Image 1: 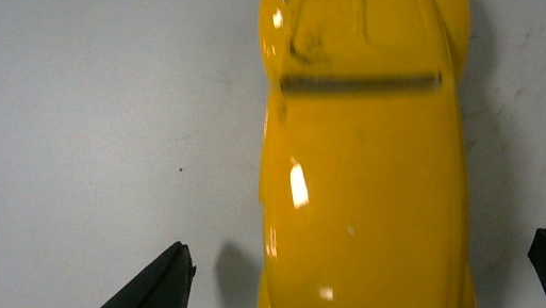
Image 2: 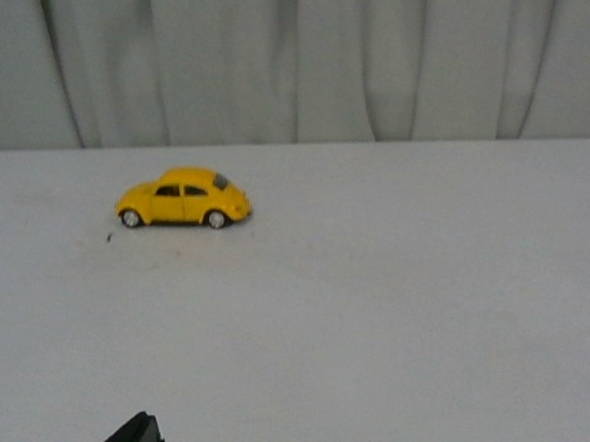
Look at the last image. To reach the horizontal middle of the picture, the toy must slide right.
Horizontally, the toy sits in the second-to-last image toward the right.
